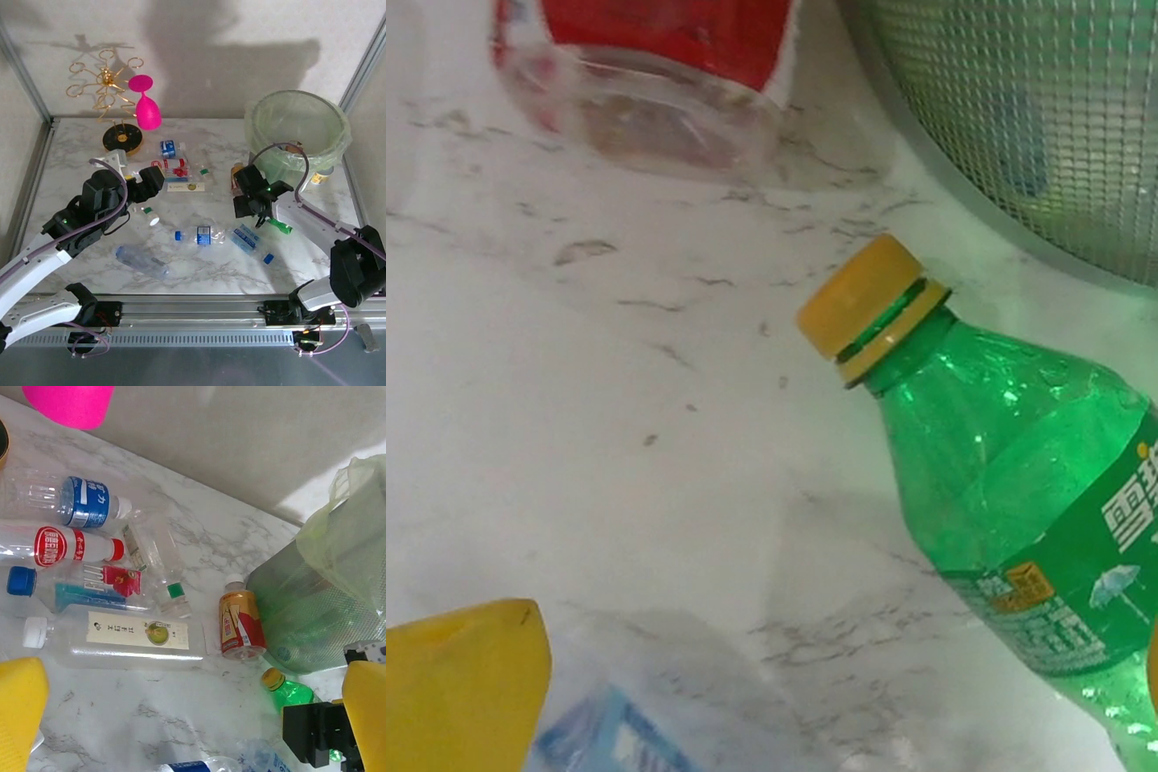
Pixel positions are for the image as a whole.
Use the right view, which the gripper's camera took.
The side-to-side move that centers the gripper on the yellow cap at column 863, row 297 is 0.1 inches right.
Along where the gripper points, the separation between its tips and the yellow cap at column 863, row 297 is 2.7 inches.
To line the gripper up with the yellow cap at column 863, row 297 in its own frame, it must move 1.0 inches up.
